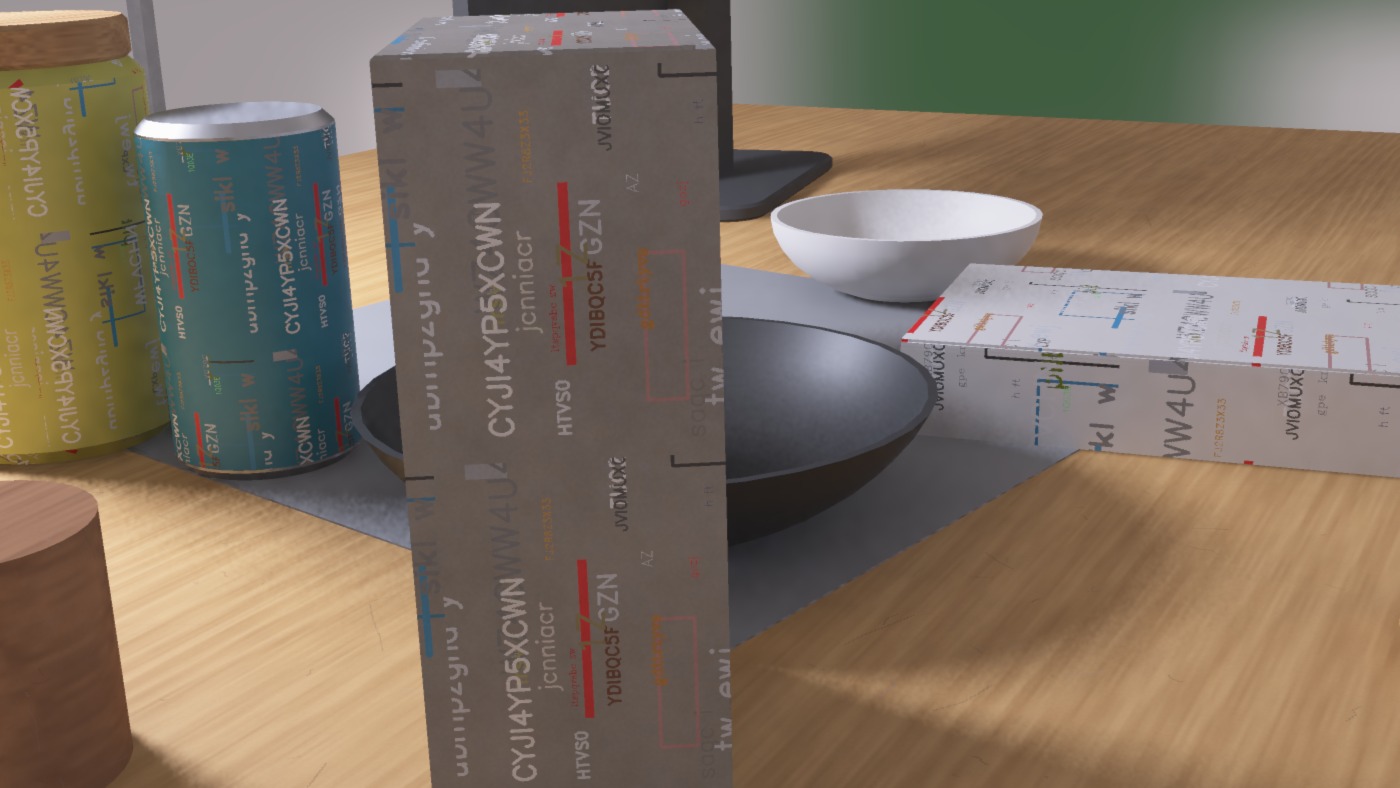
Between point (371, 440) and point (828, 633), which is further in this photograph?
point (371, 440)

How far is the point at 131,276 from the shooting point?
1.885ft

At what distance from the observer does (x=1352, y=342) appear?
0.55 meters

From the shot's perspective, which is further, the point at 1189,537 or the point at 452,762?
the point at 1189,537

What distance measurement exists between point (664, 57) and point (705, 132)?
15mm

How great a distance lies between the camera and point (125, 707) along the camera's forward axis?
0.38 m

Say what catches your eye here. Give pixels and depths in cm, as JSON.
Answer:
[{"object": "bowl", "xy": [902, 220], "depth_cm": 84.3}]

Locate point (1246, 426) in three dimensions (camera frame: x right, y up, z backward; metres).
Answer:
(0.183, -0.011, -0.540)

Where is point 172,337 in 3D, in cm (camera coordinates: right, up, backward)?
(-17.8, 1.9, -54.4)

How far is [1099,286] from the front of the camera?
0.64 metres

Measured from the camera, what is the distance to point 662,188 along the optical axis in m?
0.29

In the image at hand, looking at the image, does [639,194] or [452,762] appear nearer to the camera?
[639,194]

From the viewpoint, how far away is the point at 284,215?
530mm

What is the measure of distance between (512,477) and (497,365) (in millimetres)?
22

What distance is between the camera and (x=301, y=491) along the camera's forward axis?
54.2 centimetres

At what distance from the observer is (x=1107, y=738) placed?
0.37m

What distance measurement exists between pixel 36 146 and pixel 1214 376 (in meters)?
0.40

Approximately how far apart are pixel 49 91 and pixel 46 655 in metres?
0.26
